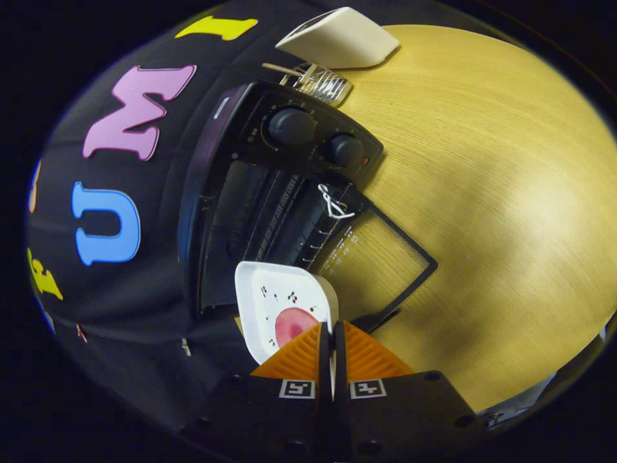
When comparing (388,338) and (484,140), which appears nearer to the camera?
(484,140)

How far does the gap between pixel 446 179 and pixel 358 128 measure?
0.111 metres

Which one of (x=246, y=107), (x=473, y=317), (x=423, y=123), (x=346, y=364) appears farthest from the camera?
(x=423, y=123)

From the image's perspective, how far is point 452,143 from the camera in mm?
175

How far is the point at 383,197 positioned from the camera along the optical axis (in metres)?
0.245

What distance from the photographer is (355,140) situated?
0.178 metres

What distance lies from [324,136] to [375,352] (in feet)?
0.632

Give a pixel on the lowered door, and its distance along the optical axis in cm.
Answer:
(382,260), 23.8 cm

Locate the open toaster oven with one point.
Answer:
[267,212]

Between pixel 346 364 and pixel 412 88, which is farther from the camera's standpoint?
pixel 412 88

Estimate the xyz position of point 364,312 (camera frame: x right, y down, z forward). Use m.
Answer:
(0.072, 0.125, 0.257)

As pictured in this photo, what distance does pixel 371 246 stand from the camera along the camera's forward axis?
249 mm

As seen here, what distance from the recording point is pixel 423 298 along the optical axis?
198mm

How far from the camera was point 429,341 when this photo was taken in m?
0.185

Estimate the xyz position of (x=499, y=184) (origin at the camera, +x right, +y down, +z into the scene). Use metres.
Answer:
(0.183, -0.057, 0.137)

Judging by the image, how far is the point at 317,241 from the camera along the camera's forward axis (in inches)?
9.84

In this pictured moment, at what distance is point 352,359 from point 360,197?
185 mm

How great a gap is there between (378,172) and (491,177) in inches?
5.58

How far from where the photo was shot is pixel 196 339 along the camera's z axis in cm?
65.5
